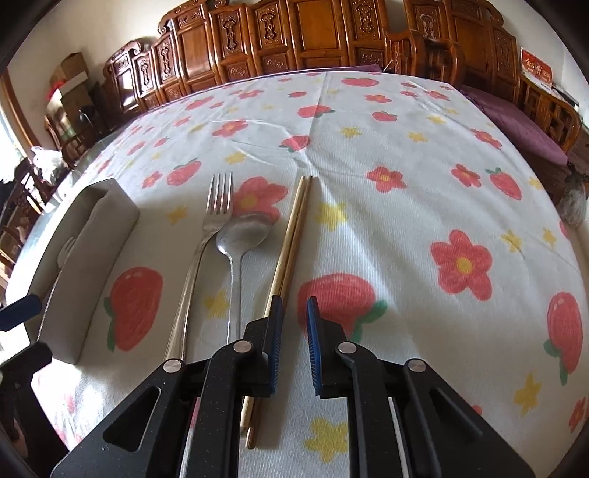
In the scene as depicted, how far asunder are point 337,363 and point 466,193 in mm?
191

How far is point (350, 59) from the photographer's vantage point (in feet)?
2.584

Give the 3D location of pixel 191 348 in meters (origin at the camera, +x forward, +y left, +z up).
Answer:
(0.127, 0.066, -0.065)

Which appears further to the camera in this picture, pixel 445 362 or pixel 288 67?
pixel 288 67

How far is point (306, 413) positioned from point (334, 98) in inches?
15.53

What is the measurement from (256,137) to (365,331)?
0.822 feet

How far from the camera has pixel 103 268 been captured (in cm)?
16.9

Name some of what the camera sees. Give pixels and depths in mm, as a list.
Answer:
- metal fork [198, 253]: 169 mm
- metal spoon [239, 235]: 165 mm

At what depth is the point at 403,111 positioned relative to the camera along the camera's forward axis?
256 mm

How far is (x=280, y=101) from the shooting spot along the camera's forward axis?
327mm

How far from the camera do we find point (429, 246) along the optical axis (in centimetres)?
13.9

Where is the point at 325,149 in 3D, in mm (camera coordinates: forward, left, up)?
(219, -33, 103)

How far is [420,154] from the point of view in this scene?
19.7cm

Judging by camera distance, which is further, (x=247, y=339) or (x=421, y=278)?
(x=421, y=278)

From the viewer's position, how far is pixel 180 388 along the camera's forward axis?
2.24 inches

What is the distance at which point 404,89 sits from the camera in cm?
31.7

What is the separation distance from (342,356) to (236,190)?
176 mm
